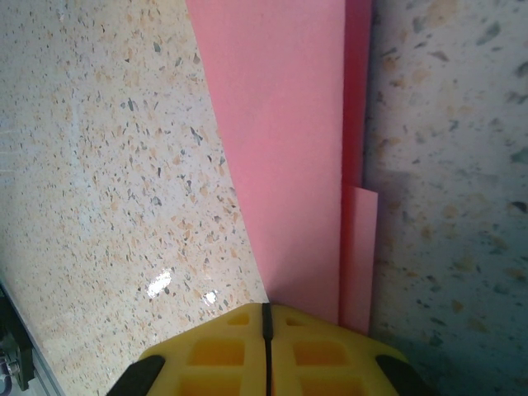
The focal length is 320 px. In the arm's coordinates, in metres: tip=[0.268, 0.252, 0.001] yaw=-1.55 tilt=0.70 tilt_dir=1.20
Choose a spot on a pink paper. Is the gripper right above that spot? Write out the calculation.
Pink paper: pixel (272, 53)
Going straight down, the gripper lands at: (273, 318)
Offset right in the picture ≈ 0.004 m
Offset up in the picture ≈ 0.071 m
Picture right, in the arm's axes = (cos(yaw), sin(yaw)) = (cos(-1.55), sin(-1.55)) = (0.021, -1.000)
Picture up, in the arm's axes = (-sin(yaw), cos(yaw)) = (1.000, 0.021)
Move = offset right · picture right + offset up · picture up = 0.004 · (0.021, -1.000) + 0.071 · (1.000, 0.021) = (0.071, -0.003) m
New position = tip + move = (0.268, 0.252) + (0.071, -0.003) = (0.339, 0.249) m
Length of the move = √(0.071² + (-0.003)²) = 0.071 m
Lined up (within 0.02 m)? 0.071 ≥ 0.02, so no
